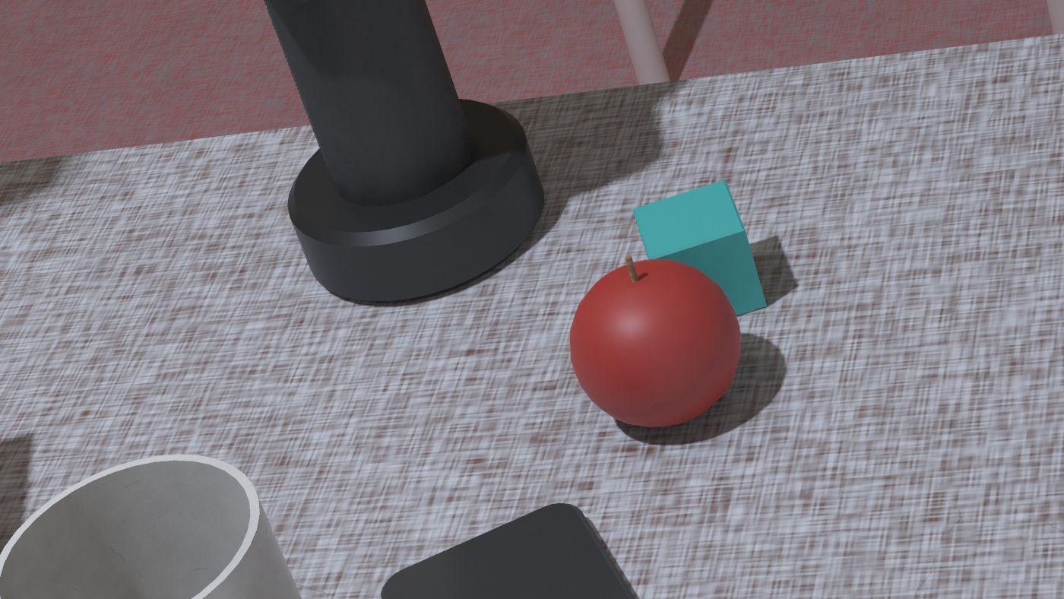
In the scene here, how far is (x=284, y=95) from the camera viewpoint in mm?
2783

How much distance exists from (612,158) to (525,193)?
0.06 meters

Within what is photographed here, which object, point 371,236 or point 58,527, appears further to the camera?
point 371,236

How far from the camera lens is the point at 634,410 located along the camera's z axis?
100.9 centimetres

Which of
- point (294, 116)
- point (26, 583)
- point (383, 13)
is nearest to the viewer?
point (26, 583)

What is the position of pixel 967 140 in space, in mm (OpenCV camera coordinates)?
(170, -62, 1127)

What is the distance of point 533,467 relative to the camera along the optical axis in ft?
3.40

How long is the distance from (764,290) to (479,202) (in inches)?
4.76

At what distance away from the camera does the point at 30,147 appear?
2840 mm

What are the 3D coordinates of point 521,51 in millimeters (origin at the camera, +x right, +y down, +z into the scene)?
(-10, -234, 2725)

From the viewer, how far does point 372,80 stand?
110.6 centimetres

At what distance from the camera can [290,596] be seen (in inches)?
35.37

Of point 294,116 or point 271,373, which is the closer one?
point 271,373

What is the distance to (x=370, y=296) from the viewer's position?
44.98 inches

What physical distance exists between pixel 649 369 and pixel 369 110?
0.18 m

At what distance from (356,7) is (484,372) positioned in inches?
5.72

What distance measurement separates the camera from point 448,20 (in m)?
2.81
